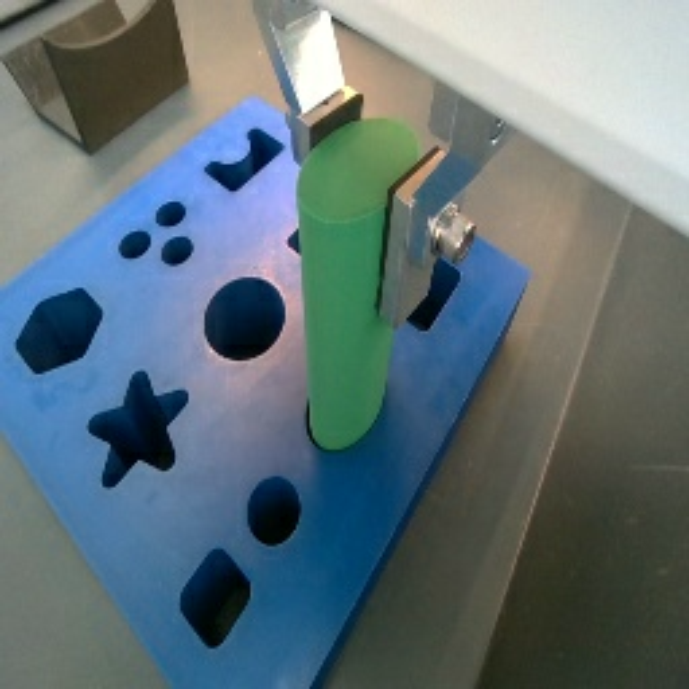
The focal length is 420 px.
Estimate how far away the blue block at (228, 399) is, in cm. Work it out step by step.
Real size ≈ 23.3 cm
Edges: (27, 273), (407, 512)
Apparent size = √((407 - 27)² + (512 - 273)²) = 449 px
Distance from the camera = focal length · real size / apparent size = 420 · 23.3 / 449 = 21.8 cm
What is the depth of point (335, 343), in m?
0.147
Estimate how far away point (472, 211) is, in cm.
34.7
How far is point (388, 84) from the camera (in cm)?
43.2
